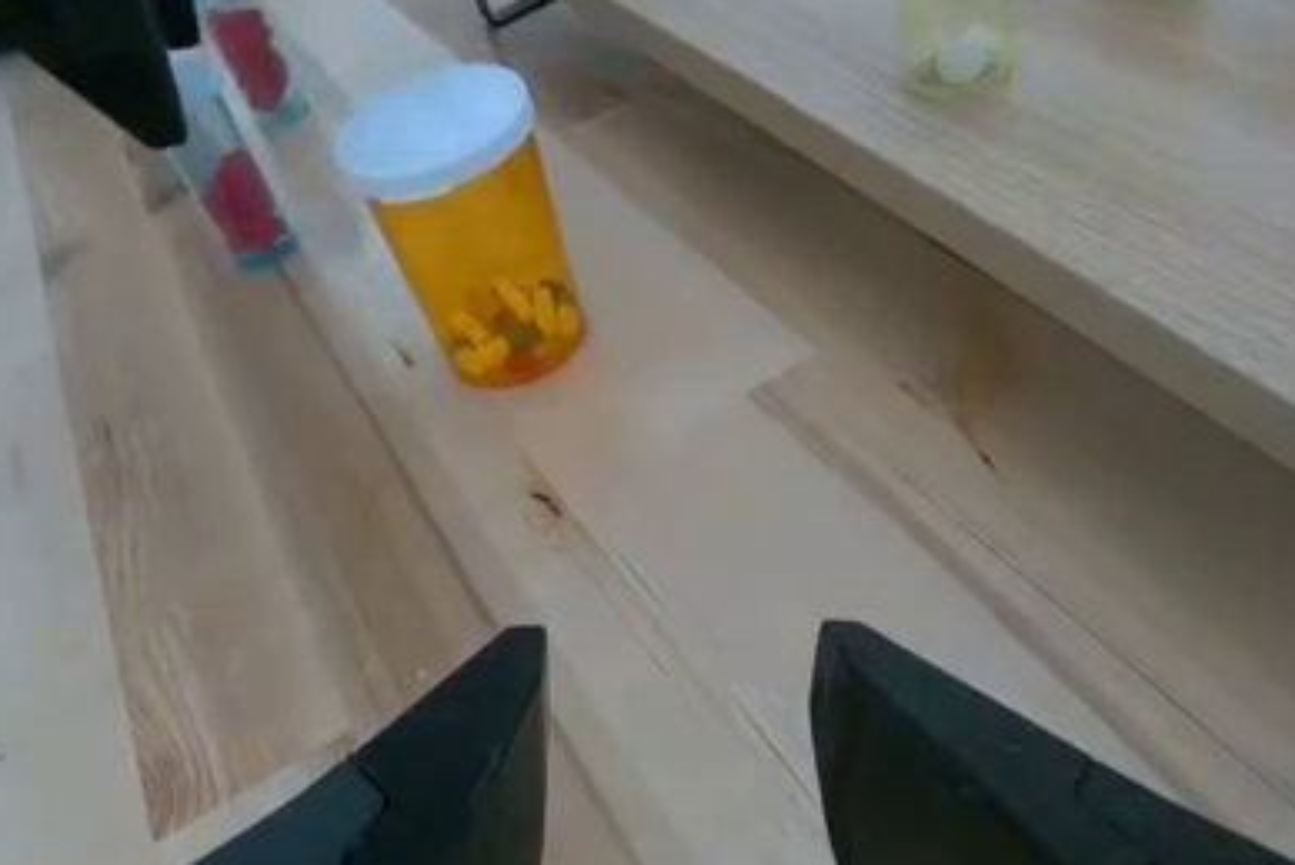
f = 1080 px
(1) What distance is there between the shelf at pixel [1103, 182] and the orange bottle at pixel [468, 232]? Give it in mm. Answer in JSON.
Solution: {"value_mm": 131}
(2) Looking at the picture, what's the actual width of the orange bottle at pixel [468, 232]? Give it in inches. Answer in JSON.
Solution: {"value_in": 1.6}
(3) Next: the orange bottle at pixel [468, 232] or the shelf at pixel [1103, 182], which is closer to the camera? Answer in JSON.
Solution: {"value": "shelf"}
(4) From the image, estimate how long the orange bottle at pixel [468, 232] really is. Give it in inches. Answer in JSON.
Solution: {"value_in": 3.1}
